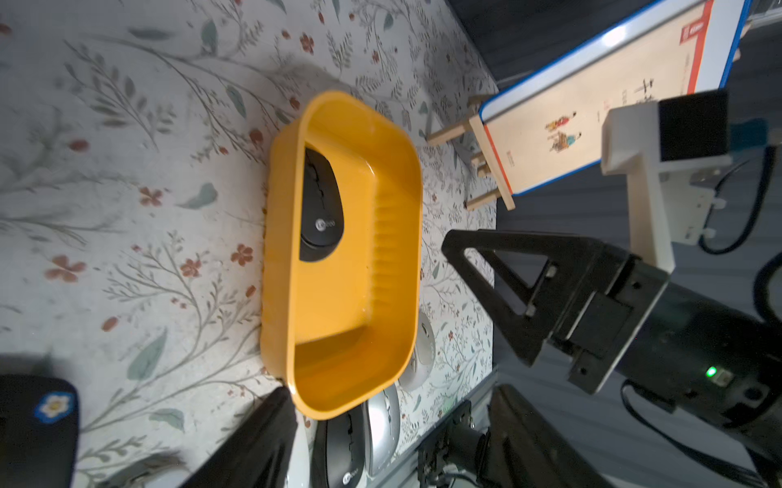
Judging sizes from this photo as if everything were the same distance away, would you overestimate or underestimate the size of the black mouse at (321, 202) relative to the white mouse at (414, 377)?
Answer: Overestimate
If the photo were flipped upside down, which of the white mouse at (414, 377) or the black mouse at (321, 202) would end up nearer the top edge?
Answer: The white mouse
